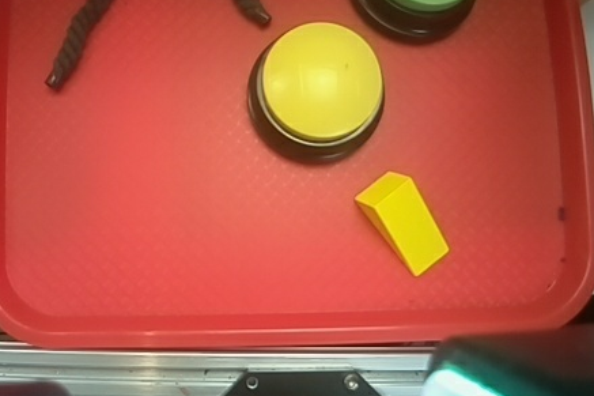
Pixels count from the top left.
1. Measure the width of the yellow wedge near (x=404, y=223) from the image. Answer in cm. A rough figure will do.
Somewhere near 3 centimetres.
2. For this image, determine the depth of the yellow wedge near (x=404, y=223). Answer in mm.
Looks like 278 millimetres.
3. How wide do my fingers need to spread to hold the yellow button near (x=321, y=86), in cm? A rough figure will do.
Approximately 7 centimetres.
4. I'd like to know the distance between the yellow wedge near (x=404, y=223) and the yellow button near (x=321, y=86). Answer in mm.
The distance is about 97 millimetres.
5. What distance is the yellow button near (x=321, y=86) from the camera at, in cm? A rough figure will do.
Close to 26 centimetres.
